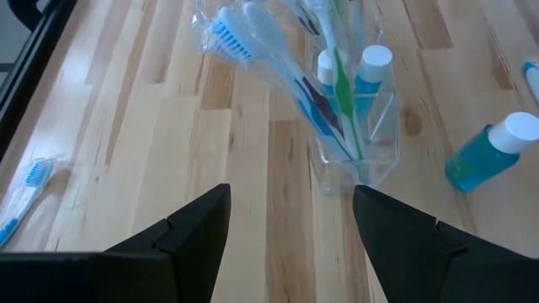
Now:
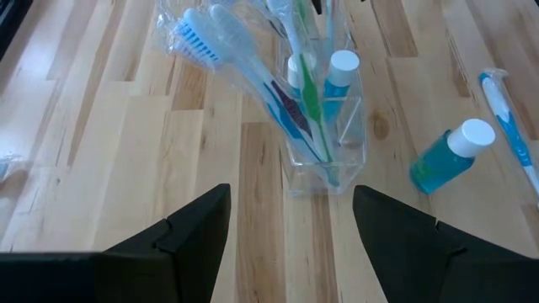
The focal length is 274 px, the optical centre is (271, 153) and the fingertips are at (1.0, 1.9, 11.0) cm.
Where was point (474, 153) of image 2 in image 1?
[519, 149]
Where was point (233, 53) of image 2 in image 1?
[265, 50]
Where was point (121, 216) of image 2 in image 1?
[155, 212]
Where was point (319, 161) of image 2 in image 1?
[350, 158]
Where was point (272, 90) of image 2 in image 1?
[303, 86]
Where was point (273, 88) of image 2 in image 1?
[304, 85]
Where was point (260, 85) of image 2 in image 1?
[292, 81]
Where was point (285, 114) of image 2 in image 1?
[317, 110]
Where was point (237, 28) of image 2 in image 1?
[269, 25]
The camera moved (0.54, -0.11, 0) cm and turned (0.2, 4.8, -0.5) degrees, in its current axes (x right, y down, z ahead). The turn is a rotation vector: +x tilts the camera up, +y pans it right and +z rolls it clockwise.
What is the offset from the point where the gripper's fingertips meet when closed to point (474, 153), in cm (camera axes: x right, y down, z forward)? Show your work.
Match in image 1: (519, 149)
Lens distortion: small
With the camera's turn undone = (519, 149) rotated by (-0.2, -4.8, 0.5) degrees = (480, 152)
Parallax in x = 480 - 474 = 6 px, too small to triangulate
Depth ≈ 19.8 cm
Right of the camera ≈ 14.9 cm
Down from the camera ≈ 0.0 cm
Offset = (right, down, depth) - fingertips = (14.9, 0.0, 19.8) - (1.0, 1.9, 11.0) = (13.9, -1.9, 8.8) cm
If I closed now, would that point be between the fingertips? no
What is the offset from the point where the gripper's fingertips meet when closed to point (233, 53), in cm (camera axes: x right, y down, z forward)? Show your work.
Match in image 1: (265, 50)
Lens distortion: small
With the camera's turn undone = (265, 50) rotated by (-0.2, -4.8, 0.5) degrees = (243, 50)
Parallax in x = 243 - 233 = 10 px
Pixels from centre = 243 - 271 = -28 px
Depth = (focal length * move right - pixels from centre * move ahead) / parallax = (274 * 0.54 - (-28) * 0) / 10 = (147.96 - 0) / 10 = 147.96 / 10 = 14.8 cm
Right of the camera = (x - centre x) * depth / focal length = (233 - 271) * 14.8 / 274 = -2.1 cm
Down from the camera = (y - centre y) * depth / focal length = (53 - 153) * 14.8 / 274 = -5.4 cm
Offset = (right, down, depth) - fingertips = (-2.1, -5.4, 14.8) - (1.0, 1.9, 11.0) = (-3.1, -7.3, 3.8) cm
If I closed now, would that point be between the fingertips? no
